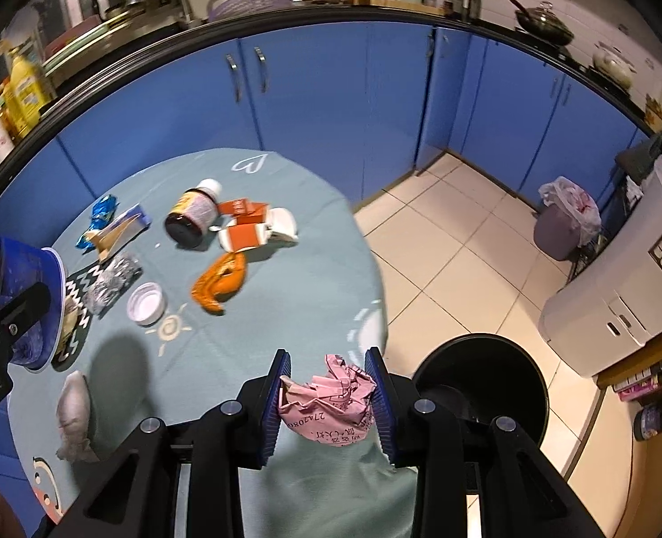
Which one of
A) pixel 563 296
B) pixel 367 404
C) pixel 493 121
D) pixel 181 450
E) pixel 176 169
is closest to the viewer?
pixel 181 450

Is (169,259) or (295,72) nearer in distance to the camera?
(169,259)

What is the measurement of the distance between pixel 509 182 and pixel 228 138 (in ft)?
4.259

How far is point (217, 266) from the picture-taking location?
0.222m

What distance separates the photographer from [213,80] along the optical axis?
39.4cm

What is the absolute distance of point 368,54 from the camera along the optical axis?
584 millimetres

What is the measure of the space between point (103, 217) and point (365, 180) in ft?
2.889

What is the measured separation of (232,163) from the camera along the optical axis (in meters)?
0.336

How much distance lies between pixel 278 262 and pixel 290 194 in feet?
0.301

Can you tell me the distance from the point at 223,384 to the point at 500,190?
148.8 centimetres

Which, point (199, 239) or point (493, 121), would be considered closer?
point (199, 239)

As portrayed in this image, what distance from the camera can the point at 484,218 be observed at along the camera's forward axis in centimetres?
108.2

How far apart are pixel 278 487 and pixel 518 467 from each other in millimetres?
151

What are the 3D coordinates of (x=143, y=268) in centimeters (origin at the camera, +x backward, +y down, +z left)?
(-23.9, -0.3, 19.6)

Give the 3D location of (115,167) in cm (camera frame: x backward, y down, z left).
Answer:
(-35.8, -19.1, 38.6)

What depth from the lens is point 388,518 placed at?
0.181 meters

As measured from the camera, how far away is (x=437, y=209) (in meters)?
1.102

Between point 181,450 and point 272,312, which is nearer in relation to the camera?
point 181,450

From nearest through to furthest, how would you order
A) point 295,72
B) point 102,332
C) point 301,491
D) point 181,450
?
point 181,450, point 301,491, point 102,332, point 295,72

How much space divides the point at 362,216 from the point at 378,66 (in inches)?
23.11

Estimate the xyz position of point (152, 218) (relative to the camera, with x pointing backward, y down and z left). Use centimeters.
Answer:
(-28.5, -6.6, 21.9)

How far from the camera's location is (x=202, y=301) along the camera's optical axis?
198 mm

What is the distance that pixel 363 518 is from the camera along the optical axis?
140mm
